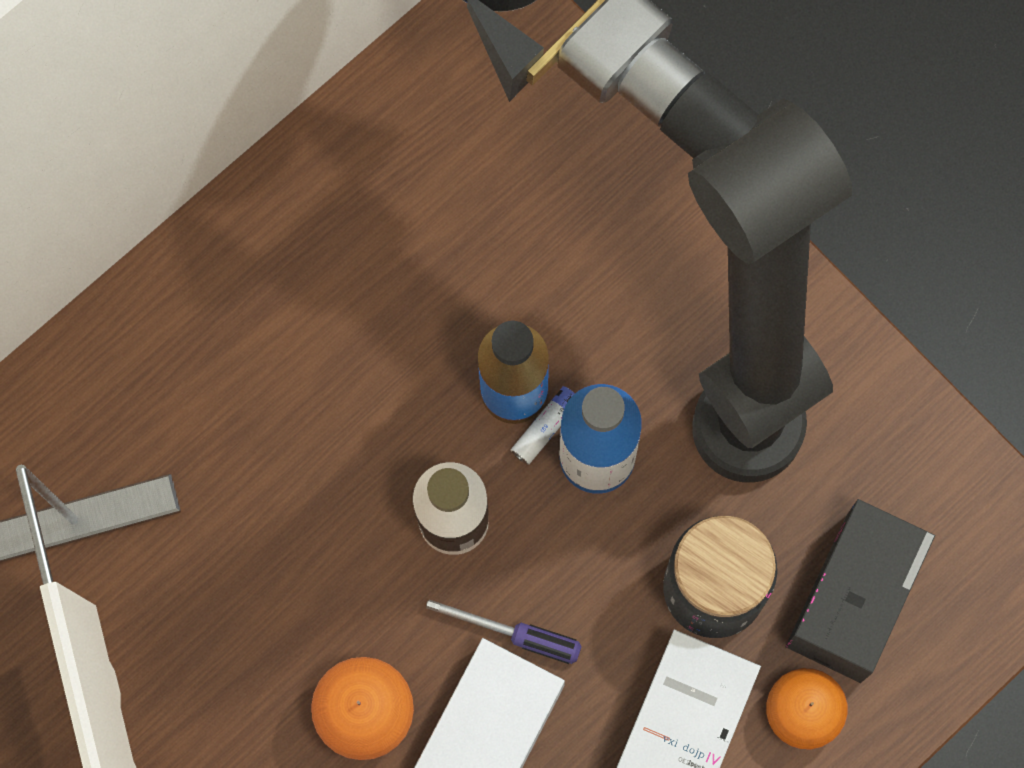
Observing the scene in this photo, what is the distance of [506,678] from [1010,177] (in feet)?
3.427

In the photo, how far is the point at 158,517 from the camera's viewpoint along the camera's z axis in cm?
189.4

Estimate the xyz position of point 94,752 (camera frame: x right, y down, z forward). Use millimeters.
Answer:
(-279, 247, 1648)

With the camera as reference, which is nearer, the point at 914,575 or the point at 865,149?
the point at 914,575

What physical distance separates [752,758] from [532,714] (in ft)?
0.567

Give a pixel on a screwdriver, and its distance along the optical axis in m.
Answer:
(521, 635), 1.859 m

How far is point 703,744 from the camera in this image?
1.790 m

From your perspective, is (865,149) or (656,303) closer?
(656,303)

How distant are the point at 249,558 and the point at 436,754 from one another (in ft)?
0.707

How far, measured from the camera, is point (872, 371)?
6.305 ft

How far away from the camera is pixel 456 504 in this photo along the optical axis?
176.8 cm

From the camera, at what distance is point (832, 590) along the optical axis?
1811mm

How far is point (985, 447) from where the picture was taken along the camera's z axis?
6.257ft

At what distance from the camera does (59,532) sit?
188.7 centimetres

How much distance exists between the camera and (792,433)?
6.153 feet

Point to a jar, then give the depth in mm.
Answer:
(719, 576), 1770 mm

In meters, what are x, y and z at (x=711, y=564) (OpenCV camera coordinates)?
(0.144, 0.130, 1.772)

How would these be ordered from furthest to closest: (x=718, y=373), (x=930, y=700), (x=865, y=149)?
(x=865, y=149), (x=930, y=700), (x=718, y=373)

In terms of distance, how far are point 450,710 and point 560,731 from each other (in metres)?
0.092
